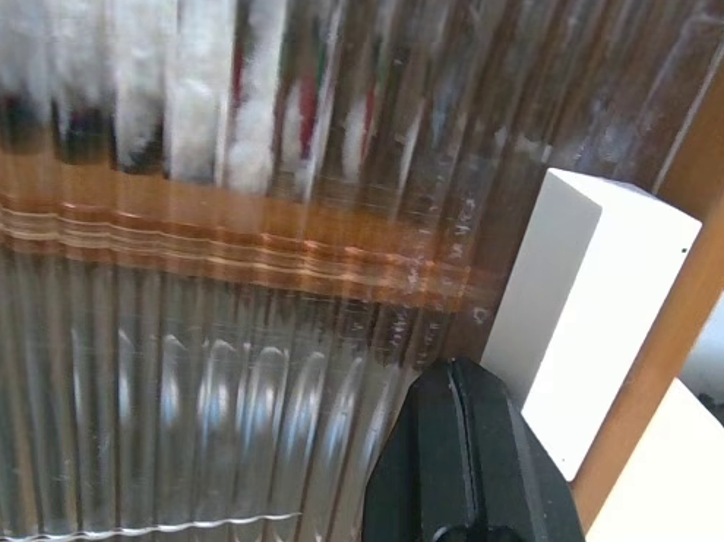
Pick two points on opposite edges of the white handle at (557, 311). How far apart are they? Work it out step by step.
Actual size ≈ 2.3 cm
Edge pixels: (506, 286), (637, 351)
Size in the image = √((637 - 506)² + (351 - 286)²) = 146 px
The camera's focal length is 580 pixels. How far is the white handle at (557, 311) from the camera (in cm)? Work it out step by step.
Depth = focal length · actual size / size in the image = 580 · 2.3 / 146 = 9.1 cm
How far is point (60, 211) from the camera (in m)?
0.09
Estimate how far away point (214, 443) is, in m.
0.12
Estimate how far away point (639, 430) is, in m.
0.10
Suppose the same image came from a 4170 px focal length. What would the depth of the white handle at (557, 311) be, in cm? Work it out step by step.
Depth = focal length · actual size / size in the image = 4170 · 2.3 / 146 = 65.7 cm
